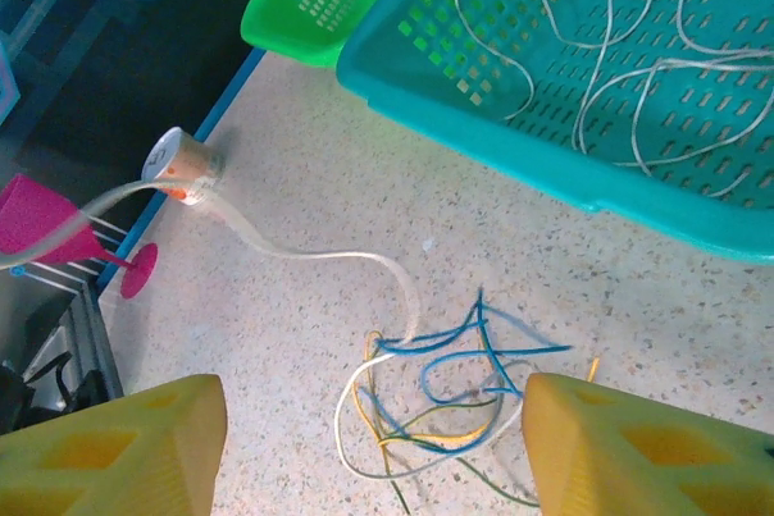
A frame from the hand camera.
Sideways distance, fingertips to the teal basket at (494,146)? 0.045 metres right
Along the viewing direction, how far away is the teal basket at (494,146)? Approximately 0.185 metres
